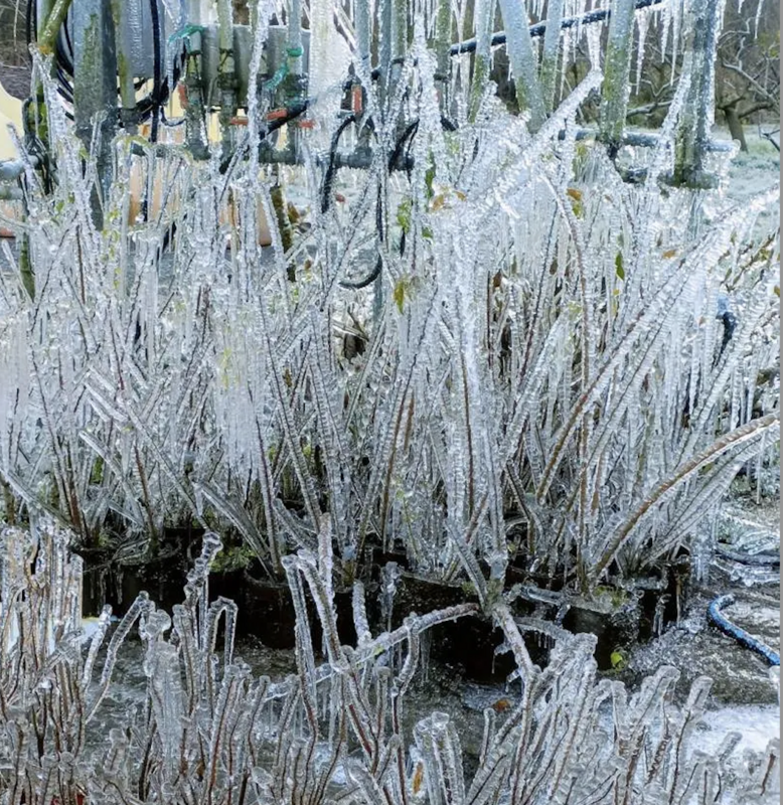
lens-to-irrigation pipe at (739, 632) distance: 7.7 ft
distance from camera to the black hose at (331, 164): 9.2 ft
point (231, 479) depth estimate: 8.0 ft
